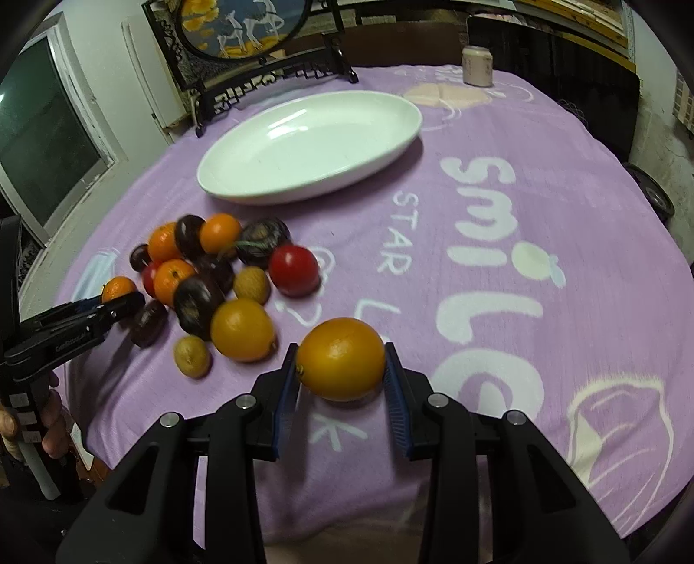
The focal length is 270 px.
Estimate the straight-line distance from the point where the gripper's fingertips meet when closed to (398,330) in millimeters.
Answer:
33

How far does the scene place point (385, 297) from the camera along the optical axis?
15.6 centimetres

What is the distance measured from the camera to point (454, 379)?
11.8cm

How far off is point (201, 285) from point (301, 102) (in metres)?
0.323

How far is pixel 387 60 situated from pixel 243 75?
738mm

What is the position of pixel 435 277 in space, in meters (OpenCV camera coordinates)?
(0.056, -0.004, 0.156)

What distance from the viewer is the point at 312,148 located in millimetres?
272

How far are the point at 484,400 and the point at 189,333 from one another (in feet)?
0.582

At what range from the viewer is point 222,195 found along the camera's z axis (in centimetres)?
20.2

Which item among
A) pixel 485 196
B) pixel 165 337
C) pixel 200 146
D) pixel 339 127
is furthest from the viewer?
pixel 200 146

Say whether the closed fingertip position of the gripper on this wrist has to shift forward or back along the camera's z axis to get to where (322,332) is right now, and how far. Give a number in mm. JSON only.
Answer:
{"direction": "back", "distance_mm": 22}

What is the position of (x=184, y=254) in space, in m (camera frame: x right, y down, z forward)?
(-0.130, -0.023, 0.189)

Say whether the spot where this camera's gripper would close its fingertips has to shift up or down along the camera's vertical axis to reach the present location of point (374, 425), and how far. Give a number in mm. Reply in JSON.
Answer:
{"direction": "down", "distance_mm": 30}

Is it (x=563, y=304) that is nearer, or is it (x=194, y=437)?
(x=194, y=437)

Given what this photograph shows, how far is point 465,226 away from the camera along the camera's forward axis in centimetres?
17.4

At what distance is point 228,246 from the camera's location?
0.184 m

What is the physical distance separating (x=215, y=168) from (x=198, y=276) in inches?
7.19

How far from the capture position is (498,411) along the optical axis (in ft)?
0.335

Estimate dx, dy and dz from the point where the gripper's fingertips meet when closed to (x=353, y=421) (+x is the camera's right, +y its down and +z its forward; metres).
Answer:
(0.003, 0.029, -0.014)

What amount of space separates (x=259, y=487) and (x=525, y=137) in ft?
1.326

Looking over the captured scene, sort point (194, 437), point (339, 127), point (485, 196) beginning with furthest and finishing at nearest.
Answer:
point (339, 127) → point (485, 196) → point (194, 437)

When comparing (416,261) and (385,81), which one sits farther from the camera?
(385,81)

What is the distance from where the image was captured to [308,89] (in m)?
0.503

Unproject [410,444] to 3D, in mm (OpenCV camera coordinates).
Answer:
(18, 44, 62)

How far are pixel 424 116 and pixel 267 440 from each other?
0.380 meters

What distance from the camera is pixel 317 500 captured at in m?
0.091

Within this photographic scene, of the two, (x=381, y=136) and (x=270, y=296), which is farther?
(x=381, y=136)
